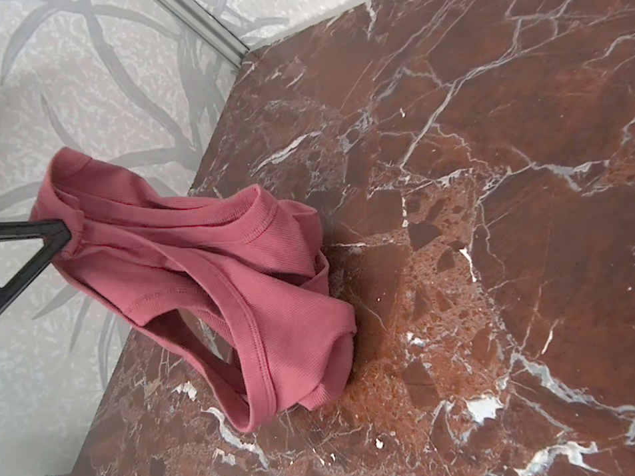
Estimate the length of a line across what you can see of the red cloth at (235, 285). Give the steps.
Physical size ≈ 26.6 cm
Edge pixels: (89, 156), (345, 381)
Size in pixels = √((345 - 89)² + (381 - 156)²) = 341 px
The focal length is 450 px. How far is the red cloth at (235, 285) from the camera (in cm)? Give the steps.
Distance from the camera = focal length × physical size / size in pixels = 450 × 26.6 / 341 = 35.1 cm
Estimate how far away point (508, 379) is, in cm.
26.7
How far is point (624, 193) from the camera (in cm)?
25.8
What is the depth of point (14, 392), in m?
0.669
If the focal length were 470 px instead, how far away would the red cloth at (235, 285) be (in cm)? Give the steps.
Distance from the camera = focal length × physical size / size in pixels = 470 × 26.6 / 341 = 36.7 cm
